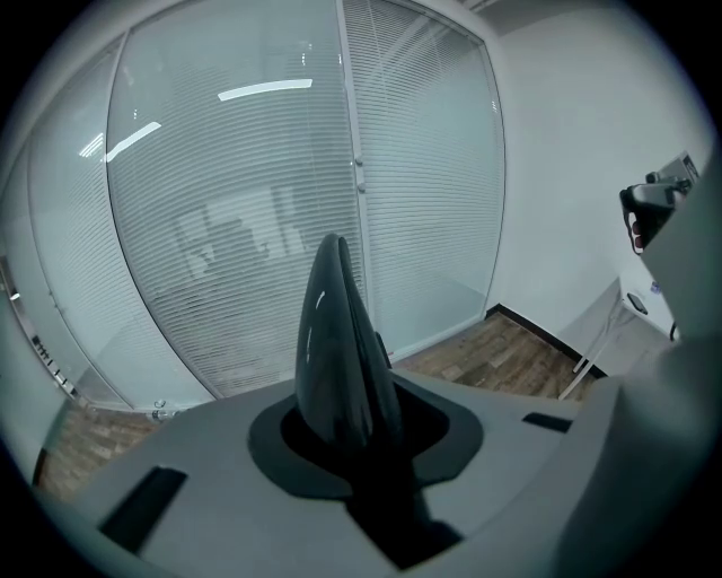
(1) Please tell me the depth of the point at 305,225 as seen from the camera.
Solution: 65.2 centimetres
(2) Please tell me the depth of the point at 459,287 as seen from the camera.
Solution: 113.4 centimetres
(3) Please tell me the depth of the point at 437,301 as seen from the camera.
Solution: 110.3 centimetres
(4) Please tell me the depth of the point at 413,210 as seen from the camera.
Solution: 78.1 centimetres
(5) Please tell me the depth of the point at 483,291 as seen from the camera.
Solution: 128.8 centimetres
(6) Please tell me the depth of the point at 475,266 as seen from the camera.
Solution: 111.7 centimetres
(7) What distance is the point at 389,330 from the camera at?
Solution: 105.1 centimetres
